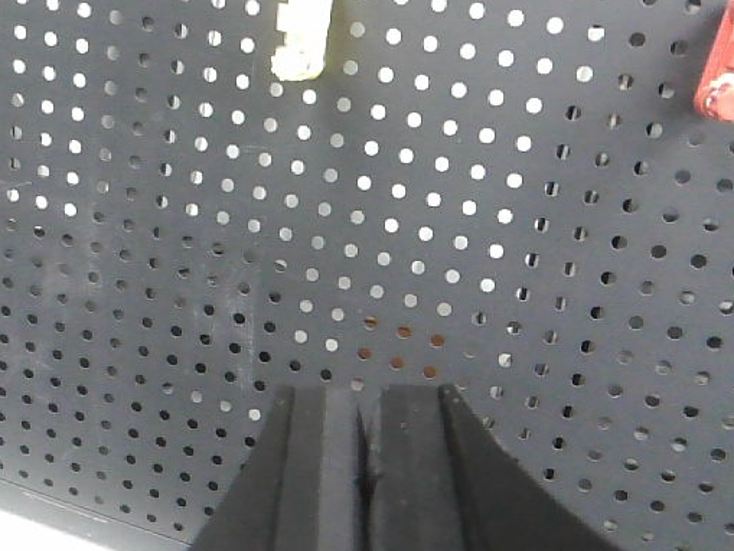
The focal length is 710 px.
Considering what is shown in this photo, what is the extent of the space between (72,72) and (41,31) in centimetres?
2.5

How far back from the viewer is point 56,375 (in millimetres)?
391

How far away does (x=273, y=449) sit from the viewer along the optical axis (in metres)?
0.10

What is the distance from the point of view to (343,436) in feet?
0.32

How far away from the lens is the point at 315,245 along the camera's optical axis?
336 millimetres

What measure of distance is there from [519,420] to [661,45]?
173 millimetres

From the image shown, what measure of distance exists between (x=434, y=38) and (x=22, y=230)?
233mm

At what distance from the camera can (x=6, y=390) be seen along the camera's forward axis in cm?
40.1

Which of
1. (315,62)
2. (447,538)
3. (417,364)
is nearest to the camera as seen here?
(447,538)

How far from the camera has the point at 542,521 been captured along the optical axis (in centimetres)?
7.7

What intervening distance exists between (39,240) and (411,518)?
0.34 m

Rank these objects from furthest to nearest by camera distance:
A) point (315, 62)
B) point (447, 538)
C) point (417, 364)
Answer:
point (417, 364) → point (315, 62) → point (447, 538)

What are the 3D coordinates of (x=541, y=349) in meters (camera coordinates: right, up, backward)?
(0.078, -0.033, -0.323)

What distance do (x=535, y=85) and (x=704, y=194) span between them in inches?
3.16

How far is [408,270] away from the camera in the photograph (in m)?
0.33

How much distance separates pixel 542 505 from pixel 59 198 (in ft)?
1.11

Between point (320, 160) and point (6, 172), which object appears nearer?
point (320, 160)

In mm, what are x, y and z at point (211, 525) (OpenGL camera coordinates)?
(-17, -28, -80)

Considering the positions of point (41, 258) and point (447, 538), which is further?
point (41, 258)

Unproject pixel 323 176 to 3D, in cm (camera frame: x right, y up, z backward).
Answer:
(-2.0, 4.5, -32.5)

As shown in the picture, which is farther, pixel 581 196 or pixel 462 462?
pixel 581 196

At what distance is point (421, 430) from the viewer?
0.321 ft

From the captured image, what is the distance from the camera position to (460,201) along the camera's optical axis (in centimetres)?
31.4
